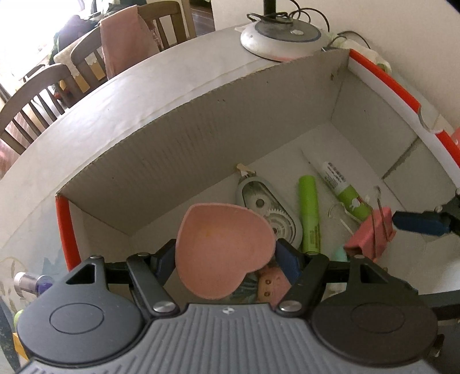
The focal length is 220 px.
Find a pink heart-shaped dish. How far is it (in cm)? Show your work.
Location: (224, 247)
Opposite edges: (176, 244), (269, 260)
Size in the image = sqrt((269 - 176)^2 + (260 - 244)^2) = 94 px
True size: about 6.1 cm
Distance from the camera = focal length * true size / size in the image = 220 * 6.1 / 94 = 14.3 cm
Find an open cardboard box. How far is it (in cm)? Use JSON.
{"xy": [201, 129], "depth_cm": 14.8}
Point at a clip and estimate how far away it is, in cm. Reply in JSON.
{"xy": [368, 239], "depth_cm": 13.7}
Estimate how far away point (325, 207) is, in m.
0.194
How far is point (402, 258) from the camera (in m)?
0.160
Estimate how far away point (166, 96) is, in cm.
28.8
